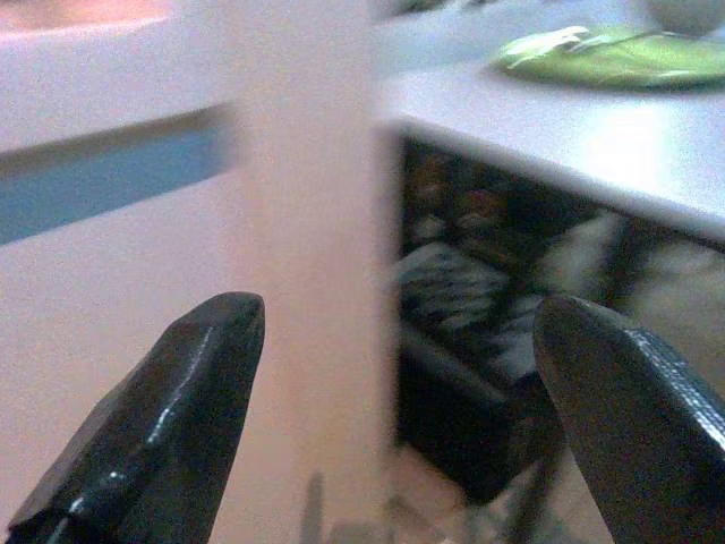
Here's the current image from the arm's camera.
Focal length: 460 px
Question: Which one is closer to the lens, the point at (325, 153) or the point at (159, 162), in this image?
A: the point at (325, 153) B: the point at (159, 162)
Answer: B: the point at (159, 162)

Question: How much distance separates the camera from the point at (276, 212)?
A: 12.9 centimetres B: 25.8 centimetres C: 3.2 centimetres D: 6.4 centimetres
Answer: B: 25.8 centimetres

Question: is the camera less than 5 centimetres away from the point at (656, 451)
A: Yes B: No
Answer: B: No

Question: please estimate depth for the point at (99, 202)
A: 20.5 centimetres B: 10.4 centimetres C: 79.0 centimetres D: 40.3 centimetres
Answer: A: 20.5 centimetres

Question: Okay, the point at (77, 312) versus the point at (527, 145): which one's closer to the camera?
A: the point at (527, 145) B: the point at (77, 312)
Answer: B: the point at (77, 312)

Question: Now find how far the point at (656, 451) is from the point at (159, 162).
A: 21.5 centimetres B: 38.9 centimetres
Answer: A: 21.5 centimetres

